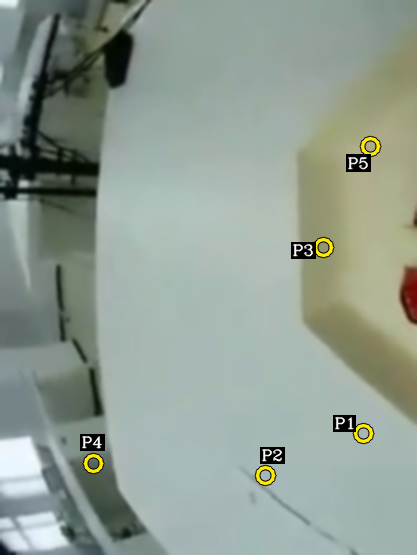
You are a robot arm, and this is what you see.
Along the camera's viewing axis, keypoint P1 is 24.6 cm out.
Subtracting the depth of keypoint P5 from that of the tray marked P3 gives 3.1 cm.
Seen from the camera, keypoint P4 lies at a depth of 245.6 cm.
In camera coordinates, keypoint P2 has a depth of 35.6 cm.
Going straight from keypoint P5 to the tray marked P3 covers 7.2 cm.
